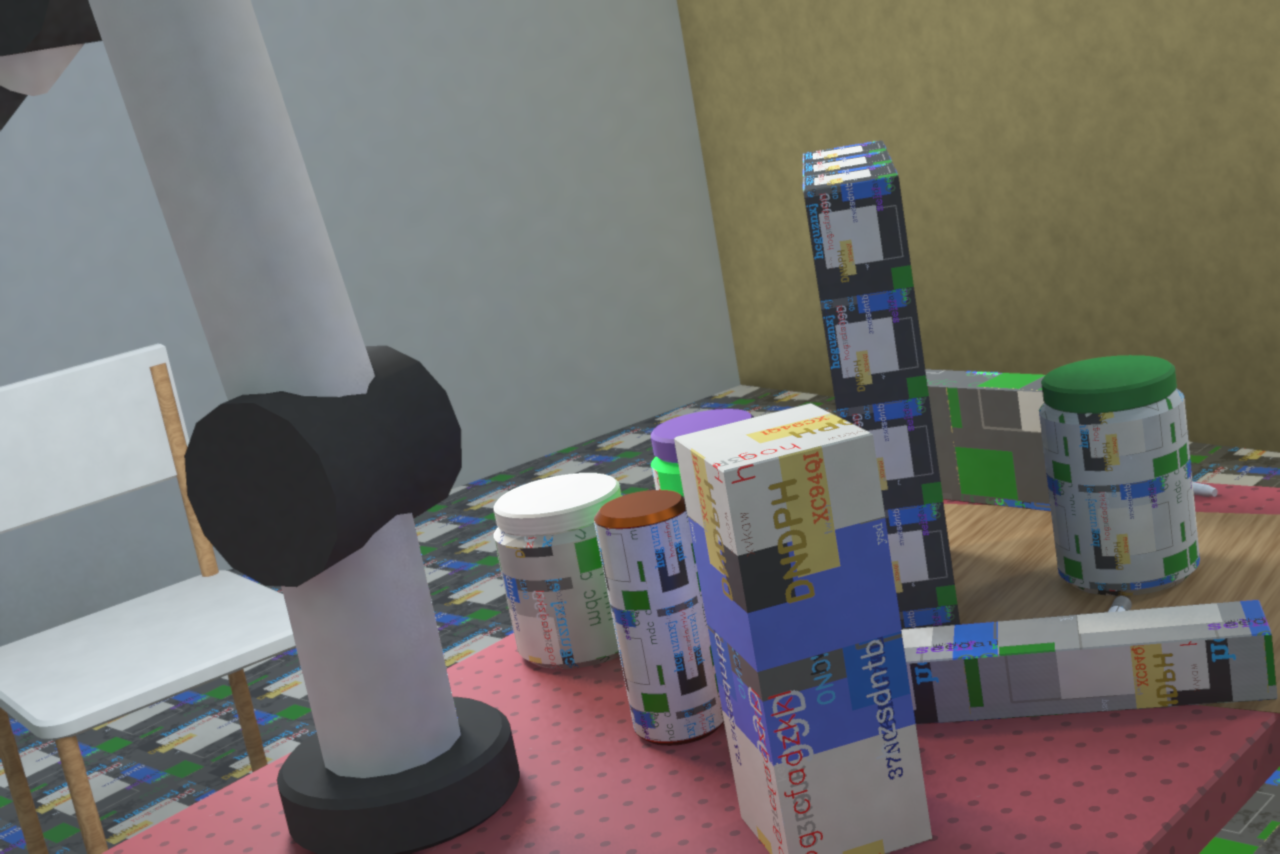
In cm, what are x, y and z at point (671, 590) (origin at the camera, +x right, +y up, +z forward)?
(1.7, -8.8, 90.2)

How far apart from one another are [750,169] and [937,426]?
12.667ft

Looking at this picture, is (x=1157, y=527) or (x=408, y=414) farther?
(x=1157, y=527)

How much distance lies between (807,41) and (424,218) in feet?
3.829

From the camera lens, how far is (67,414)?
2.618 m

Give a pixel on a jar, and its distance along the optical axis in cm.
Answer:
(557, 570), 103.7 cm

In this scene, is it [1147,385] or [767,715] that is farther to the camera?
[1147,385]

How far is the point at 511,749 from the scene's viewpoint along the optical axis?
905 millimetres

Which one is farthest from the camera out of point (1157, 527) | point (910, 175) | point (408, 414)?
point (910, 175)

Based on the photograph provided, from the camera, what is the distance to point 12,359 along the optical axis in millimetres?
4013

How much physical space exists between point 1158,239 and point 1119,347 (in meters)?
0.307

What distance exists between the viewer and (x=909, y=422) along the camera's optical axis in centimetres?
94.2

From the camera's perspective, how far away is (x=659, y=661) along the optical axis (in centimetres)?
91.1

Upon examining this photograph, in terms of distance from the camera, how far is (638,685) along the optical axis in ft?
3.025

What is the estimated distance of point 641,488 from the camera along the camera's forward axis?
4446 millimetres

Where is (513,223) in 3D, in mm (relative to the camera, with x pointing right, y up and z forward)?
(-361, 580, 4800)

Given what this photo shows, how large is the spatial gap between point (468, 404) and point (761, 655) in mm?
4071

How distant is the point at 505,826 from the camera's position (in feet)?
2.858
